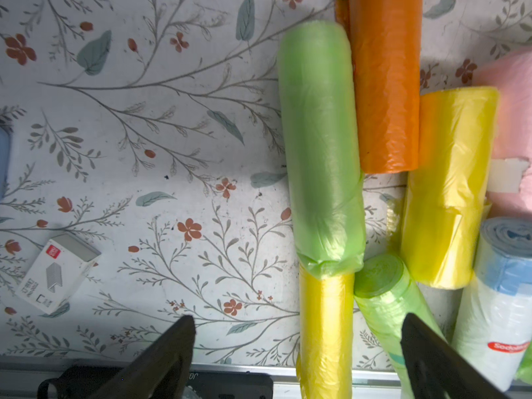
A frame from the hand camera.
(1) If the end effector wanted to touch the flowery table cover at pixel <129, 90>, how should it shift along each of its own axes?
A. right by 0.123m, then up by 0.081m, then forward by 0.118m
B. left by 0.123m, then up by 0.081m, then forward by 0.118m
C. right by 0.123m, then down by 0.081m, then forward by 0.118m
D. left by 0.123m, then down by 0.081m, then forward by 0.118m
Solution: B.
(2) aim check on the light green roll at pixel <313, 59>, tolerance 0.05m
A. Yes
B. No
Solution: B.
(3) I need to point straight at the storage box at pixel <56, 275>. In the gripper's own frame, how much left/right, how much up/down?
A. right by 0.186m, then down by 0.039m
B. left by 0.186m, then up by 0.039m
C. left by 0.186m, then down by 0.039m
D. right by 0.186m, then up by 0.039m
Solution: C.
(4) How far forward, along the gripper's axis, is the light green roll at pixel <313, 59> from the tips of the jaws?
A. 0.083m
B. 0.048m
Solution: A.
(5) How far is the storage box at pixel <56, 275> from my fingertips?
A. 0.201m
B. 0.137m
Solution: A.
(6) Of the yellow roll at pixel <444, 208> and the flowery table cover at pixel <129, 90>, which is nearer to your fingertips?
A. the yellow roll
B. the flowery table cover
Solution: A.
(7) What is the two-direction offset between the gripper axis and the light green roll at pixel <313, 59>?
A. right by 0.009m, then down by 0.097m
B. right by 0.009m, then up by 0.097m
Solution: B.
